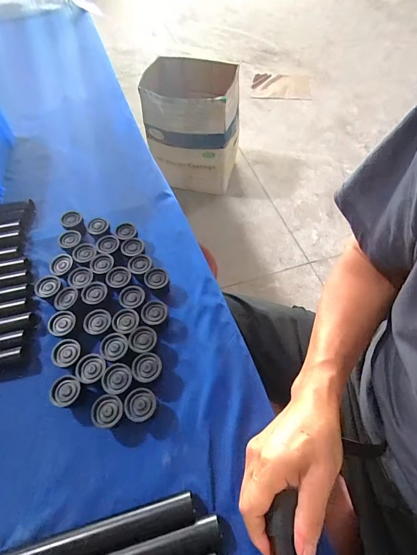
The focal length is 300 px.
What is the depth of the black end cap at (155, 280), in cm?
44.9
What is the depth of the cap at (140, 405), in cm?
35.7
